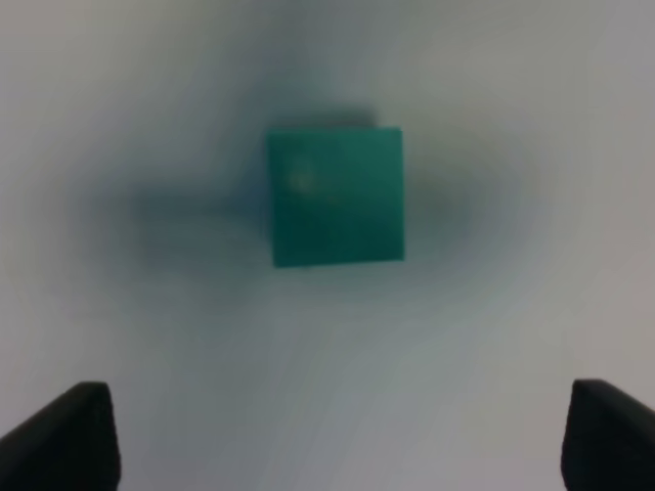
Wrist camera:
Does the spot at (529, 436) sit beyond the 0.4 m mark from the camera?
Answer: Nope.
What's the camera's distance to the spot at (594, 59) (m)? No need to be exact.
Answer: Approximately 0.24 m.
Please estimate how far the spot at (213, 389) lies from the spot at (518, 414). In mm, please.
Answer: Approximately 123 mm.
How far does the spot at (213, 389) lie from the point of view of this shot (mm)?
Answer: Approximately 234 mm.
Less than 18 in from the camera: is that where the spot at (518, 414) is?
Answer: Yep.
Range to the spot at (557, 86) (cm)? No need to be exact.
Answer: Approximately 24 cm.
